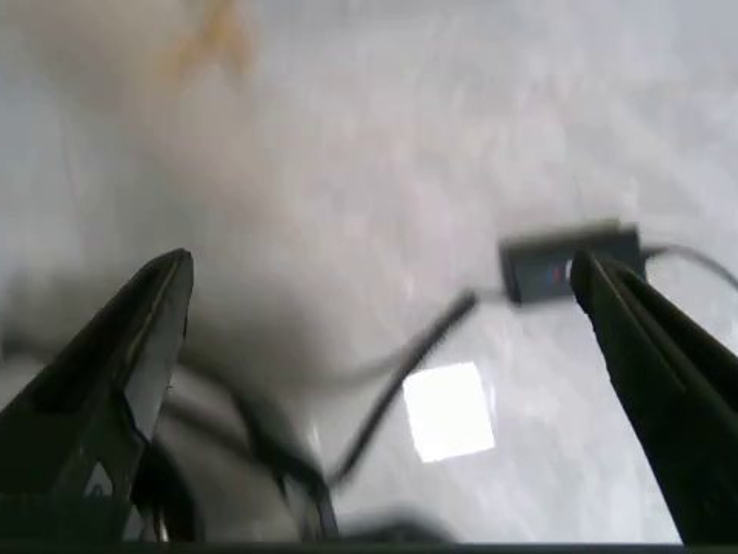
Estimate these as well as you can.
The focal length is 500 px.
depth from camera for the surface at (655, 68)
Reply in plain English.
Depth: 85.9 centimeters.
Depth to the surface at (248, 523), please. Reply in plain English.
Roughly 81.4 centimeters.
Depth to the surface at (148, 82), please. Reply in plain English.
I'd say 78.6 centimeters.
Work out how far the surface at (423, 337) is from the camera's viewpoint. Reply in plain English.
81.5 centimeters, roughly.
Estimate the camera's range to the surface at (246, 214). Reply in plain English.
I'd estimate 80.0 centimeters.
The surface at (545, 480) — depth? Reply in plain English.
Approximately 82.8 centimeters.
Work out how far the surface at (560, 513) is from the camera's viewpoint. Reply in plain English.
I'd estimate 83.1 centimeters.
